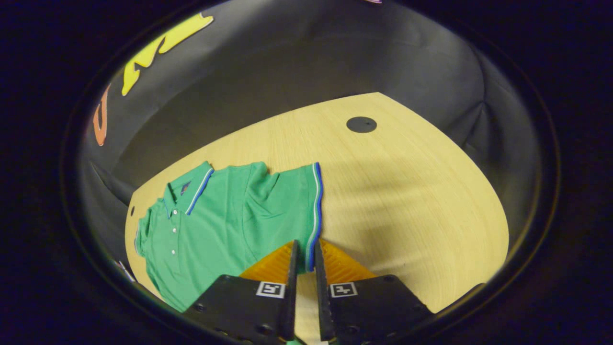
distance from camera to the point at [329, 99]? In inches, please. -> It's about 12.4 inches away.
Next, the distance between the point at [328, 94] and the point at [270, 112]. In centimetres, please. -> About 14.1 centimetres.
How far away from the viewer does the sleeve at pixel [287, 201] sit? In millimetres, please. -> About 181 millimetres from the camera.
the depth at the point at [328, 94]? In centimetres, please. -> 30.1 centimetres.
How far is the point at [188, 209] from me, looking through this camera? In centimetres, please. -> Somewhere near 20.1 centimetres.
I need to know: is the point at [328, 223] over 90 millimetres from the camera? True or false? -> true
